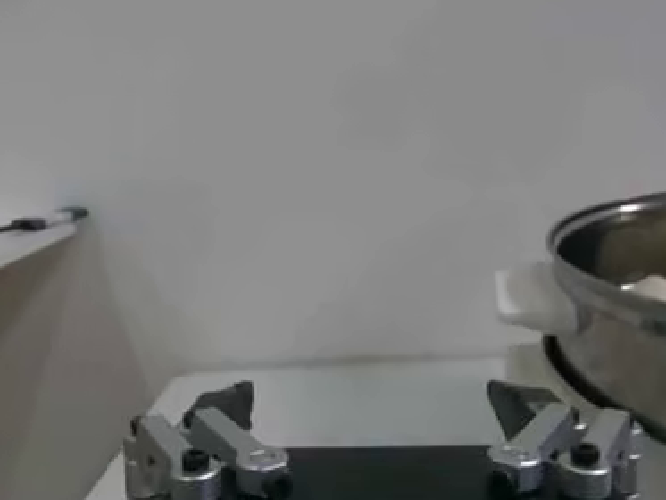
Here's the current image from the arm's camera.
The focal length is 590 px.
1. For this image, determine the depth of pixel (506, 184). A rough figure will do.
643 mm.
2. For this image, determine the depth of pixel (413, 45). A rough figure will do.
617 mm.
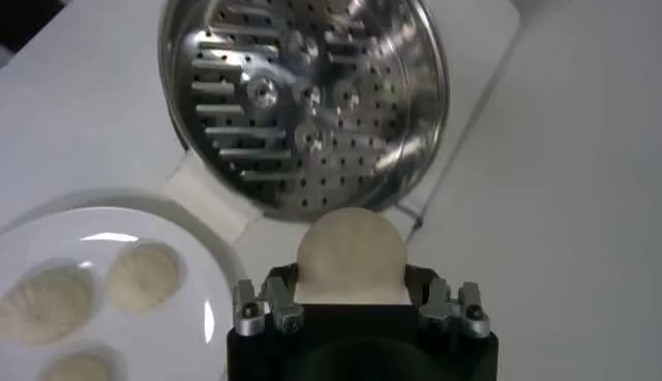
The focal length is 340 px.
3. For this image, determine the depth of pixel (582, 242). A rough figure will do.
529 mm.
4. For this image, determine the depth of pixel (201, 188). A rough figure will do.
486 mm.
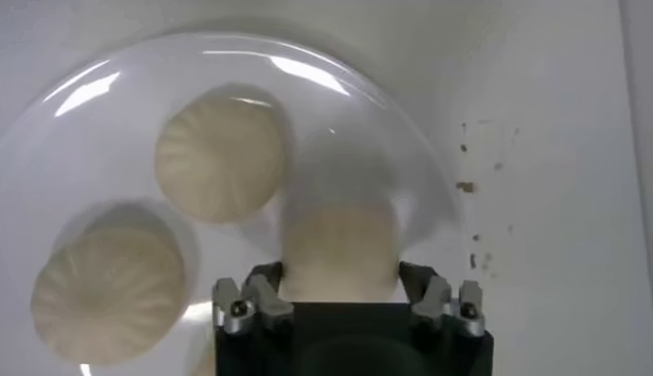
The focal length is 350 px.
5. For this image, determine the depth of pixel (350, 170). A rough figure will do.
238 mm.
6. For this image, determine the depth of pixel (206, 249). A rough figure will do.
231 mm.
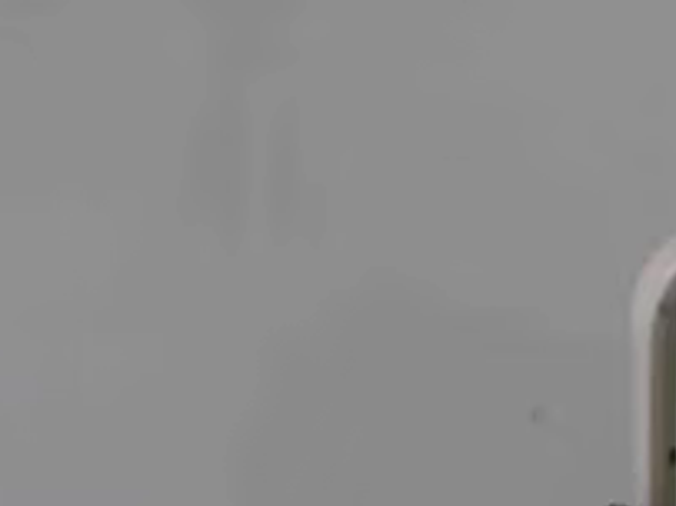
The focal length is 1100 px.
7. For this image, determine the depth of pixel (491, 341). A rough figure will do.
502 mm.
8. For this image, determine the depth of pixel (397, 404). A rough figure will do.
519 mm.
